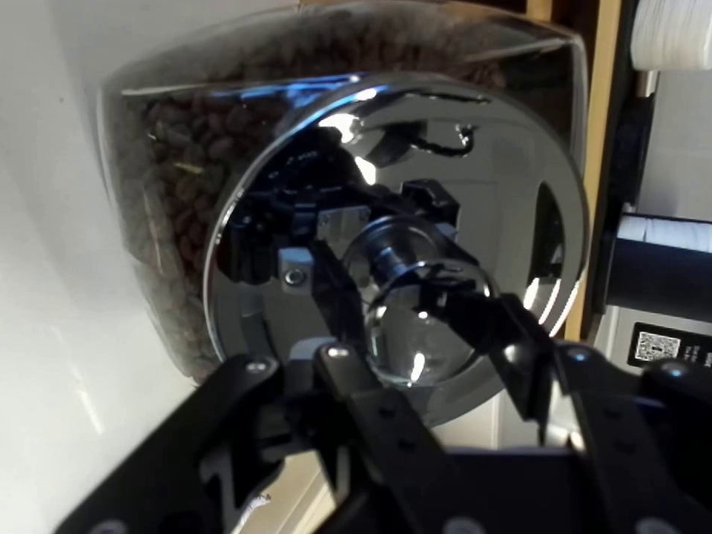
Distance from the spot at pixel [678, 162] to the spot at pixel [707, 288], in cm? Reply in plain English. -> The direct distance between the spot at pixel [707, 288] and the spot at pixel [678, 162] works out to 11.4 centimetres.
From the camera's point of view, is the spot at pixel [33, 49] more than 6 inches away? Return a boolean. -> true
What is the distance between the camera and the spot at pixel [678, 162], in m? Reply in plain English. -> Measured from the camera, the spot at pixel [678, 162] is 0.424 metres away.
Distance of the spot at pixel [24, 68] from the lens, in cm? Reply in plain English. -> In this image, the depth of the spot at pixel [24, 68] is roughly 21.1 centimetres.
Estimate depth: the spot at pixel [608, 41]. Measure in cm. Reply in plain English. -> Measured from the camera, the spot at pixel [608, 41] is 30.0 centimetres away.
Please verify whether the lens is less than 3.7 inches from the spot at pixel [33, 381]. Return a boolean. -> false
